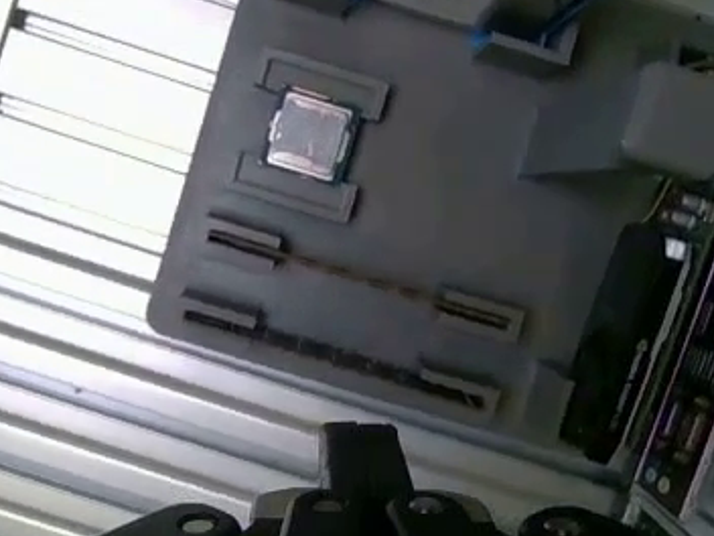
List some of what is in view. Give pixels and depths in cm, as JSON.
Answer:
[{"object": "grey holder", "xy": [463, 191], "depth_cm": 36.4}, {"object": "ram", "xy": [351, 281], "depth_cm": 36.2}]

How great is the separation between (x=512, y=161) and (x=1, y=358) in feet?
0.825

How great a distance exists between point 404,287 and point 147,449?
0.142m

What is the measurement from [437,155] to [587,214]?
7.3cm

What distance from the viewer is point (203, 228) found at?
0.334 m

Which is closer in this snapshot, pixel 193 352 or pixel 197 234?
pixel 197 234

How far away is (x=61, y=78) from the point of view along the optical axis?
353 mm

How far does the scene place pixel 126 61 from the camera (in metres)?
0.357

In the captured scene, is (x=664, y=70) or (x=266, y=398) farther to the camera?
(x=266, y=398)

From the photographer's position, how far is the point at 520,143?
0.364 m

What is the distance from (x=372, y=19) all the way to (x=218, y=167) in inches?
3.74

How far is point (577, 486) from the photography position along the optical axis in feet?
1.277

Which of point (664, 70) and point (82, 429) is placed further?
point (82, 429)

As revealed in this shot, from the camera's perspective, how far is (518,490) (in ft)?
1.269

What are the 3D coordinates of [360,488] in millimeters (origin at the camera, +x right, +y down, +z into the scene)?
(0, 35, 132)

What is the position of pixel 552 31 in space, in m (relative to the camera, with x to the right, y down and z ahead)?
(0.080, -0.097, 0.329)

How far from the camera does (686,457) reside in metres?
0.344

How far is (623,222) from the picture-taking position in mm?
371
